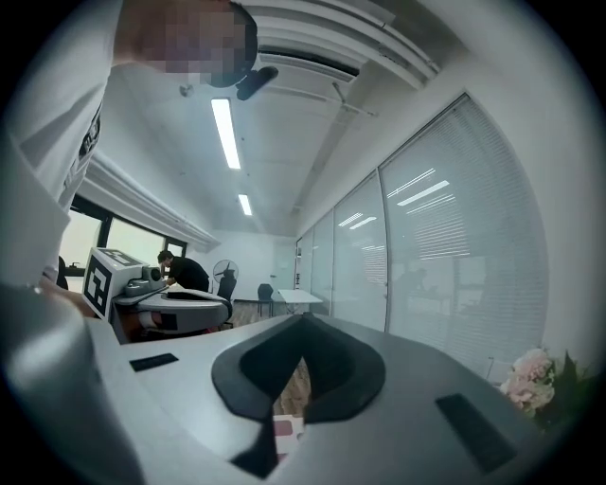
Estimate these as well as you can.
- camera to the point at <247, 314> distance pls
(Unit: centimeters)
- The depth is 321 cm.
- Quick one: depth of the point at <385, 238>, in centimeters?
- 121 cm, roughly.
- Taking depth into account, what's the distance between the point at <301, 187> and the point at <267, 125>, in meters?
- Best guess: 1.76 m.
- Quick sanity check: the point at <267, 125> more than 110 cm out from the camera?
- yes
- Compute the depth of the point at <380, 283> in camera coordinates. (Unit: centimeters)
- About 121 cm from the camera.
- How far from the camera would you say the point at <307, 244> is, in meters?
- Approximately 3.79 m.
